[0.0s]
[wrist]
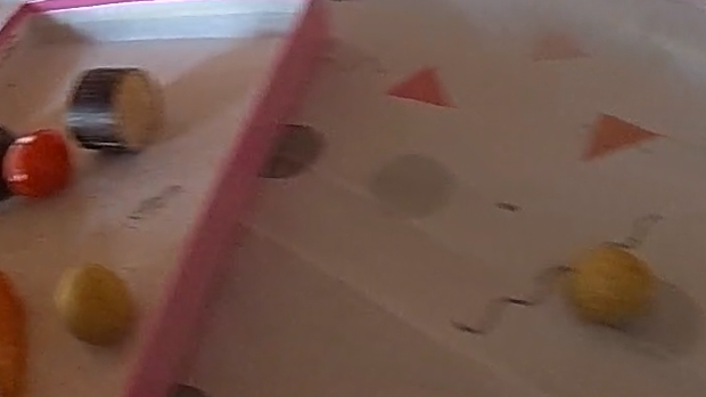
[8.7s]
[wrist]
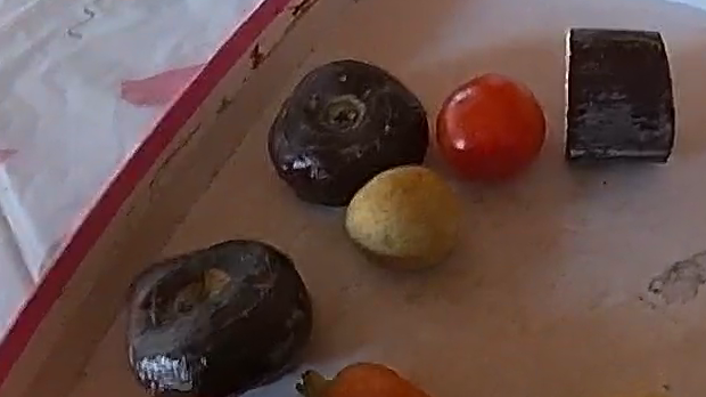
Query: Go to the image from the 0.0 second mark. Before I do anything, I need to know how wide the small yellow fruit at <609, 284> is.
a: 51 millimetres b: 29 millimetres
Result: b
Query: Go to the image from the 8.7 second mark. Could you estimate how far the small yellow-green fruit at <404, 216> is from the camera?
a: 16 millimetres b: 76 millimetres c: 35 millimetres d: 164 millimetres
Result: d
